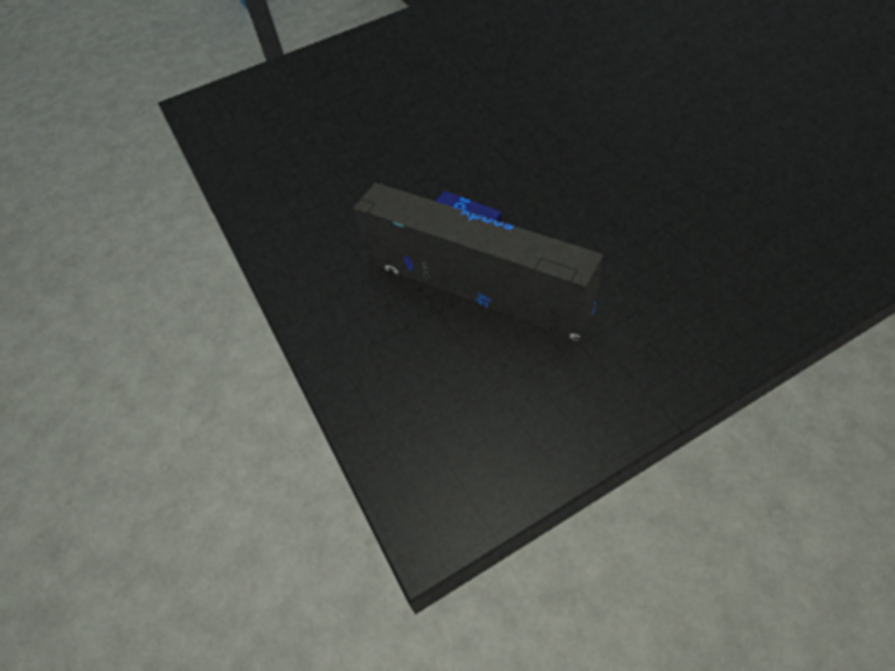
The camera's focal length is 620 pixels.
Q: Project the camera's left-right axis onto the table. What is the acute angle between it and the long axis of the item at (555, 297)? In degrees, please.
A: 29
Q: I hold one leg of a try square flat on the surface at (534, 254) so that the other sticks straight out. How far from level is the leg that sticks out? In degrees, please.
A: 90
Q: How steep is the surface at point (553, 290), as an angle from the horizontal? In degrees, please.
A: 90
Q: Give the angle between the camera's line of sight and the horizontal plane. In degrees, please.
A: 54
